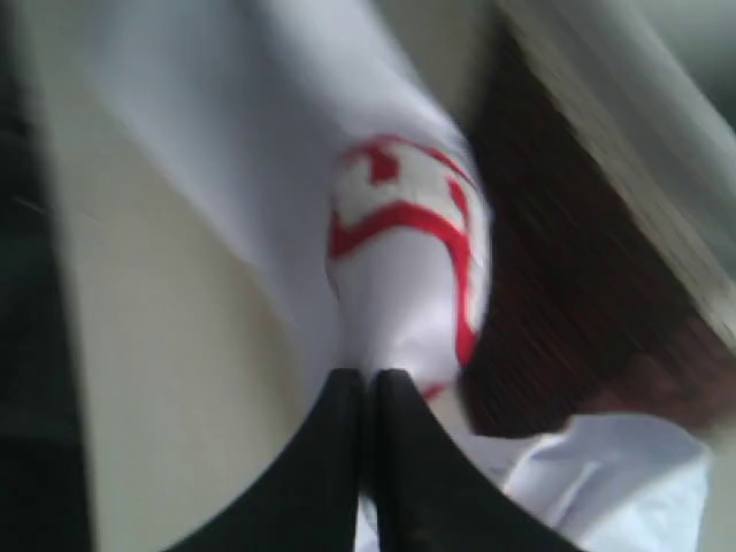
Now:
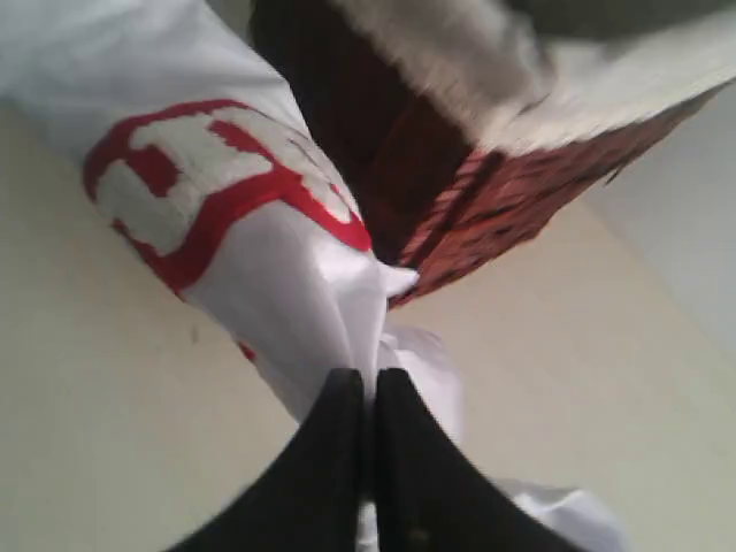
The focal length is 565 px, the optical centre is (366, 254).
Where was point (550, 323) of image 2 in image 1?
[712, 546]
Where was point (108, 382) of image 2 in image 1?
[265, 460]
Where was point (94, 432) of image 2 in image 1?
hidden
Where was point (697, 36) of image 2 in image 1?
out of view
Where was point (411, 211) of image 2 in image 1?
[606, 390]
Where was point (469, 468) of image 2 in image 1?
on the gripper
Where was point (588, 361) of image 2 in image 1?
out of view
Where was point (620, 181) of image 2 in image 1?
out of view
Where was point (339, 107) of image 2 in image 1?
[554, 274]
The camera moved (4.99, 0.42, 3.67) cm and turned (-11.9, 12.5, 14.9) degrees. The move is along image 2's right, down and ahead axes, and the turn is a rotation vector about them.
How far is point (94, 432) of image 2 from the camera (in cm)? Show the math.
Same point in image 1: hidden, so can't triangulate
Depth by eye ≈ 45.5 cm
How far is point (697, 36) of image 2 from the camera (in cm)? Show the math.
Same point in image 1: out of view, so can't triangulate
Depth by eye ≈ 27.9 cm
